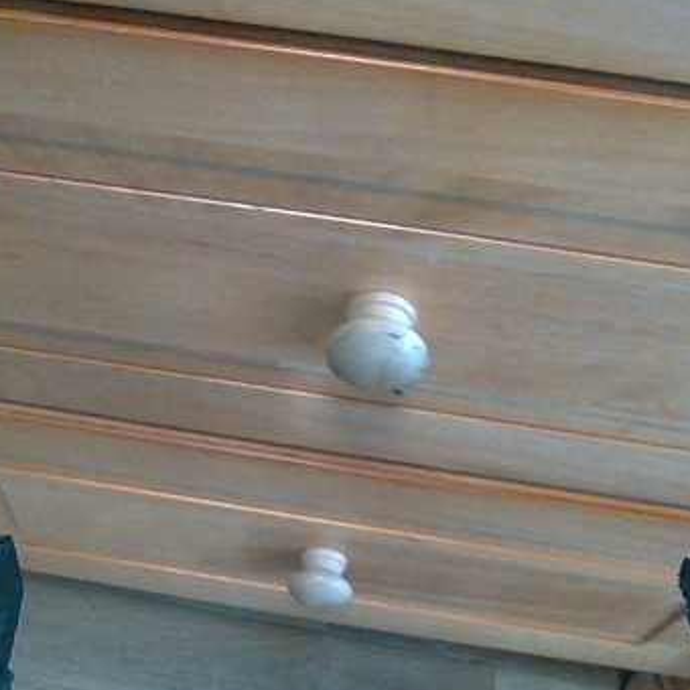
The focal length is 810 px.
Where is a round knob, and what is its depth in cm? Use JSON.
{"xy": [376, 341], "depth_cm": 19.5}
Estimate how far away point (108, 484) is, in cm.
30.8
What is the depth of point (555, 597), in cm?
32.6
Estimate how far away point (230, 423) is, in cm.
26.2
